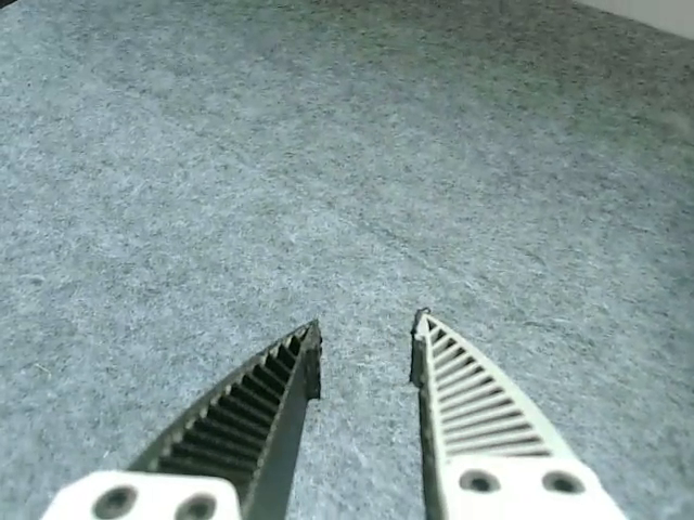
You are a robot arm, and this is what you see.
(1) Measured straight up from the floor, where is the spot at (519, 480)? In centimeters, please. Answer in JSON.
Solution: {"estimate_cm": 10.7}
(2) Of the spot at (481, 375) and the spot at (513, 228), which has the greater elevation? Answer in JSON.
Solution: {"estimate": "spot at (481, 375)"}
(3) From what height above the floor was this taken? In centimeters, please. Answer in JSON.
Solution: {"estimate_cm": 19.4}
